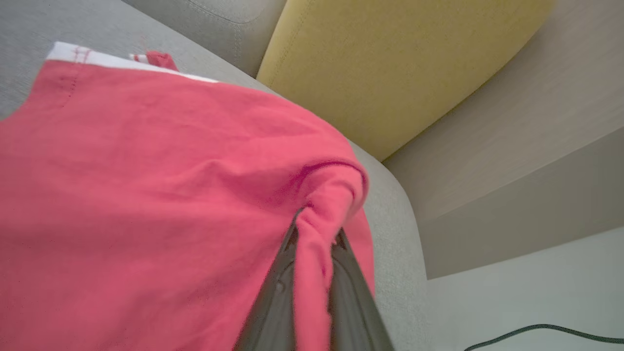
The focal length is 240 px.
As far as I can tell, the point at (447, 244) is 0.423m from the camera.
The z-distance from the camera to the pale wall at (526, 122) is 0.316m.
The point at (384, 252) is at a depth of 0.271m.
The point at (466, 207) sits 0.350m from the camera.
